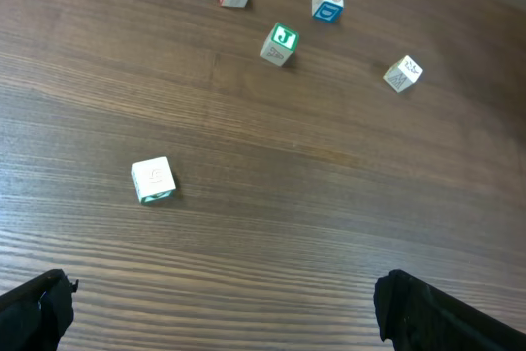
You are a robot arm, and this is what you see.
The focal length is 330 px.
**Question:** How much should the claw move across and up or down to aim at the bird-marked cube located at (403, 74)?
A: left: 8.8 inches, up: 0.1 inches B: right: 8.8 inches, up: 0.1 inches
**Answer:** B

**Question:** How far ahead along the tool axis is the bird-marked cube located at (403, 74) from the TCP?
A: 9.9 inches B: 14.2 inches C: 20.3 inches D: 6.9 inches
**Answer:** B

